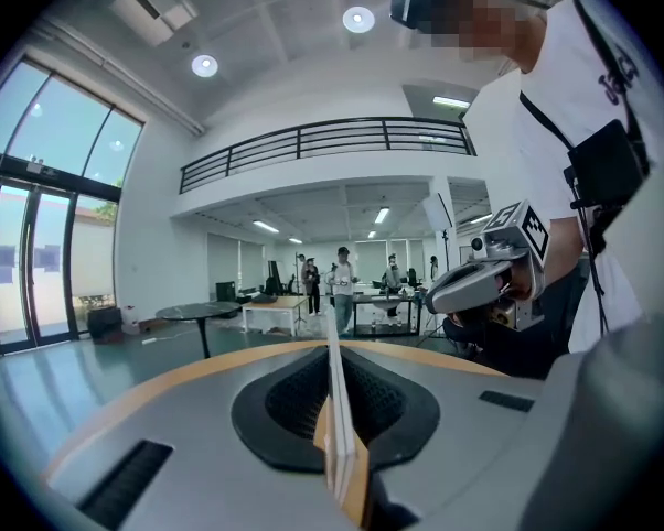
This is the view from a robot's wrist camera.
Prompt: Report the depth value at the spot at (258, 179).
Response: The depth is 92.4 in.

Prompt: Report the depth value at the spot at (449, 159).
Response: The depth is 77.2 in.

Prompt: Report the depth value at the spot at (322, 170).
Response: The depth is 87.1 in.

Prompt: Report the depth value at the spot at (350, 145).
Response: The depth is 92.4 in.

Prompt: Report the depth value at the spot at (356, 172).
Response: The depth is 84.6 in.

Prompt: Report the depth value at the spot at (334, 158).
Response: The depth is 86.0 in.

